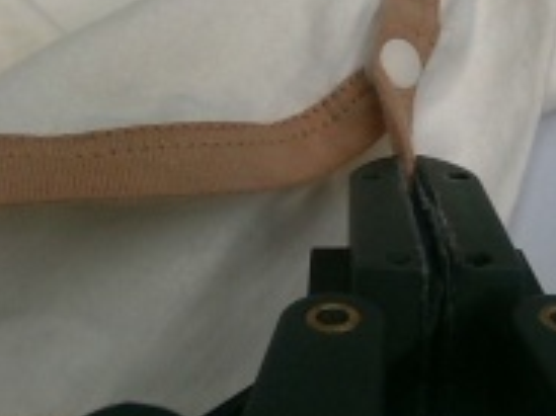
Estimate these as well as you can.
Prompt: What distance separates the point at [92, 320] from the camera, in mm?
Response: 96 mm, roughly.

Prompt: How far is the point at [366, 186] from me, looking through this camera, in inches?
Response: It's 3.7 in away.

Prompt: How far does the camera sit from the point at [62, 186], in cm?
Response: Its depth is about 8.5 cm.

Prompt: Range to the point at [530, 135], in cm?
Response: Around 12.9 cm.

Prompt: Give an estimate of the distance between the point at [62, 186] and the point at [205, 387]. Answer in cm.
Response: 3.6 cm or so.

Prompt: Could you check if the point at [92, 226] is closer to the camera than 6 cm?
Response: No.

